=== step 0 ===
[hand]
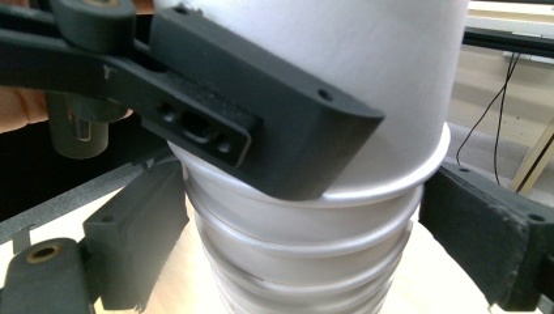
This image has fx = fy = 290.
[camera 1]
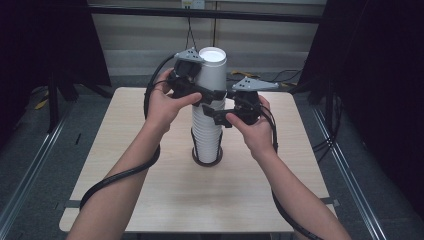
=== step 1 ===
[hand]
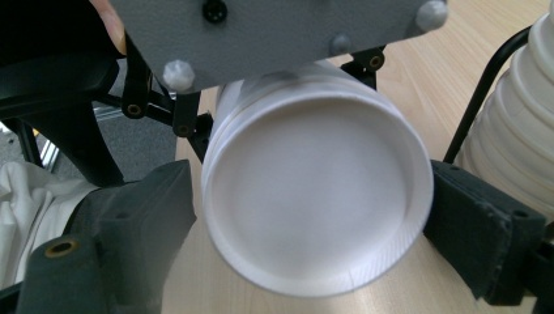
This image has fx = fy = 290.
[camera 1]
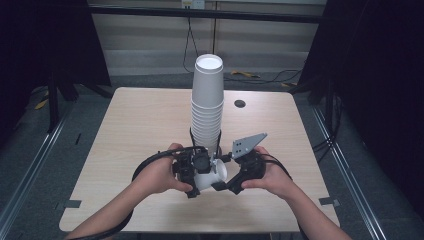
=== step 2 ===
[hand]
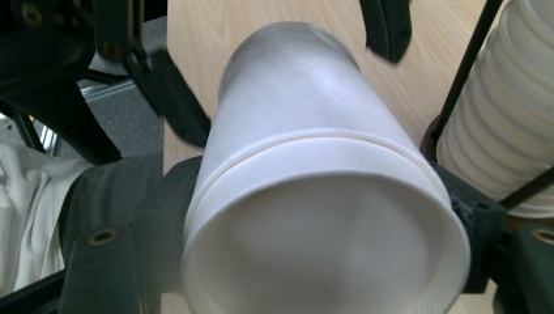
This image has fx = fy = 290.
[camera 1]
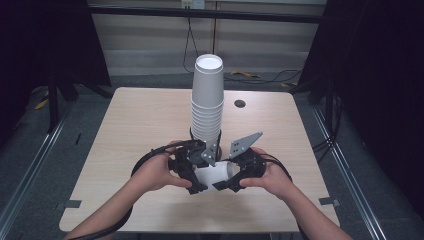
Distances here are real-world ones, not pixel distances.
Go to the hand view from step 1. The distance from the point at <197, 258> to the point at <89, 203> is 0.191 m.
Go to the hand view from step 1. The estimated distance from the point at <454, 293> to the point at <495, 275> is 0.136 m.
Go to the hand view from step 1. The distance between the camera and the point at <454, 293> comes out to 0.189 m.
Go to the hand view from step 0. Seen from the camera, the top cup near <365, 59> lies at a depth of 0.050 m.
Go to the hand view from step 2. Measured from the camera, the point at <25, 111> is 0.381 m away.
